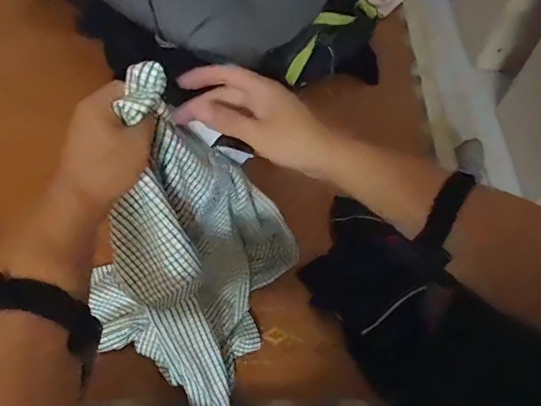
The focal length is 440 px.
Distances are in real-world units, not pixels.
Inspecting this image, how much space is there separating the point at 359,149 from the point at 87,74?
2.814ft

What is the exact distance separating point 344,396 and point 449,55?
4.448 feet

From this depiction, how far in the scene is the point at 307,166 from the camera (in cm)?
41.2

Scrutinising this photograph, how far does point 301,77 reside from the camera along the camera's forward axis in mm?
961

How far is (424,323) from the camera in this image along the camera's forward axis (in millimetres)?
670

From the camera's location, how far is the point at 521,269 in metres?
0.34

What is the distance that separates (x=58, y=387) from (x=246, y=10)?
0.84m

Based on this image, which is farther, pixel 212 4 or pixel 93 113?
pixel 212 4

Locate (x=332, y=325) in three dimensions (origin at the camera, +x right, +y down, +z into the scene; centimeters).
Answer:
(9.9, 19.5, 69.0)

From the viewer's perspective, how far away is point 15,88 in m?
1.01

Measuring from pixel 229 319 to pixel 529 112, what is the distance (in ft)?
3.62

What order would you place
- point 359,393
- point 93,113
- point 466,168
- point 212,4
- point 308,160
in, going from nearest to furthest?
point 93,113 → point 308,160 → point 359,393 → point 212,4 → point 466,168

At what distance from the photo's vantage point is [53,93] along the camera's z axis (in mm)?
1029

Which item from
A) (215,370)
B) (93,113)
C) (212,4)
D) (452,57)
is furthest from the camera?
(452,57)

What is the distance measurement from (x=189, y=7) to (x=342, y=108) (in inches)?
14.93

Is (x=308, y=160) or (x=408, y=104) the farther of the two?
(x=408, y=104)

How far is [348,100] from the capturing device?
3.205ft

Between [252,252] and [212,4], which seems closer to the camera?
[252,252]

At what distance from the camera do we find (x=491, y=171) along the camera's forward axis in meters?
1.44

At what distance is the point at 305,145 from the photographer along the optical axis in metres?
0.40

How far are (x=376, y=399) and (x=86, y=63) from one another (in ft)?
3.10

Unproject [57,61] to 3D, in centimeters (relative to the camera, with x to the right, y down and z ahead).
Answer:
(-49.7, -33.0, 104.3)

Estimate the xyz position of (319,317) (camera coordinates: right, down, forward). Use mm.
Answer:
(80, 185, 696)
